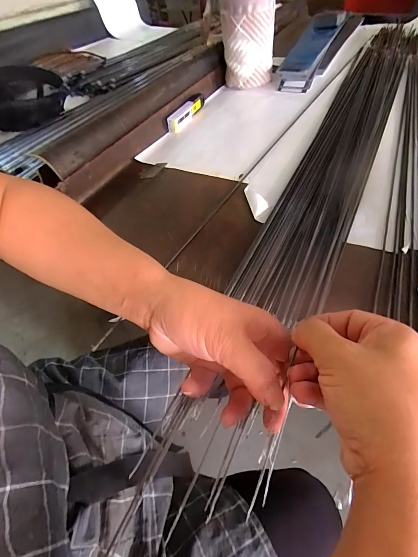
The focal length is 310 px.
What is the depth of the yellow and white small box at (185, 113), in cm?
58.0
